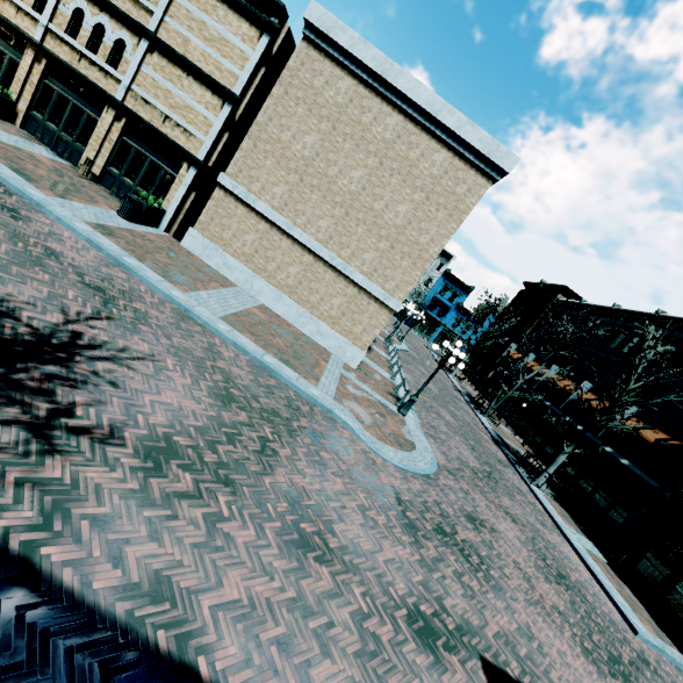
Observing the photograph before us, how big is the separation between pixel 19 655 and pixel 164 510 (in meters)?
1.94

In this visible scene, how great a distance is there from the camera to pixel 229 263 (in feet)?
52.8

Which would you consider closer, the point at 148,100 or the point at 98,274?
the point at 98,274

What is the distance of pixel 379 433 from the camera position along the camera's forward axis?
11.9 metres

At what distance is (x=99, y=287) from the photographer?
8656 mm

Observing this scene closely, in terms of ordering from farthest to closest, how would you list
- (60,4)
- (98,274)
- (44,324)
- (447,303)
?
(447,303) > (60,4) > (98,274) > (44,324)

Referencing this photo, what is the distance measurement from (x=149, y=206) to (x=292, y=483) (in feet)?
42.2

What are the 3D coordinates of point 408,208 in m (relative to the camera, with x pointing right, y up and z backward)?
(2.70, 5.37, -15.25)

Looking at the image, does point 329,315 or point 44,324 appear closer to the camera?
point 44,324

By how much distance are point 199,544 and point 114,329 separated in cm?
498

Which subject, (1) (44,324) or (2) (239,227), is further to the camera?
(2) (239,227)

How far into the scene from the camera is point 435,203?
49.7ft

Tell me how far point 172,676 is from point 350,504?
454 centimetres

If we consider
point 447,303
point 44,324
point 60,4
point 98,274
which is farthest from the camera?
point 447,303

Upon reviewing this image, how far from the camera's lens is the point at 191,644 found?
3639 mm

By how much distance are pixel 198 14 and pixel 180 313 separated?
494 inches

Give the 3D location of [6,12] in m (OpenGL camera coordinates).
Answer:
(-13.50, 13.24, -14.97)

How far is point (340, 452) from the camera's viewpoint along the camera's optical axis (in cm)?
921

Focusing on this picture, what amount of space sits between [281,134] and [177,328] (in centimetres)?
997

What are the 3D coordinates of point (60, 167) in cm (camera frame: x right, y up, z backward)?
(-1113, 688, -1466)

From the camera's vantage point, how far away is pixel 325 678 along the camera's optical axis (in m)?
4.19

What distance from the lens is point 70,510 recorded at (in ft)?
13.1

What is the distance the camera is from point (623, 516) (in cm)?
2089
